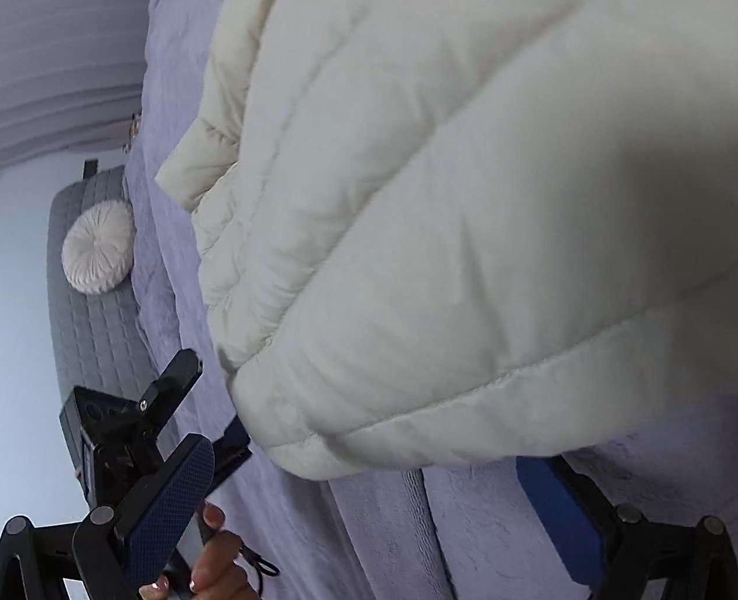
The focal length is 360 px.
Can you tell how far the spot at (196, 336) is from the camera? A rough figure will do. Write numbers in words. five hundred forty-one millimetres
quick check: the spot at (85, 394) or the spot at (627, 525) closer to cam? the spot at (627, 525)
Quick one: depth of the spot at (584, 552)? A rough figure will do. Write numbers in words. sixty millimetres
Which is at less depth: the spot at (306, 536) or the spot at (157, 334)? the spot at (306, 536)
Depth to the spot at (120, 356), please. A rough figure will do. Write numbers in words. one thousand fifty-seven millimetres
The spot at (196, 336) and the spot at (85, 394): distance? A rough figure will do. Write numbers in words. three hundred forty-nine millimetres
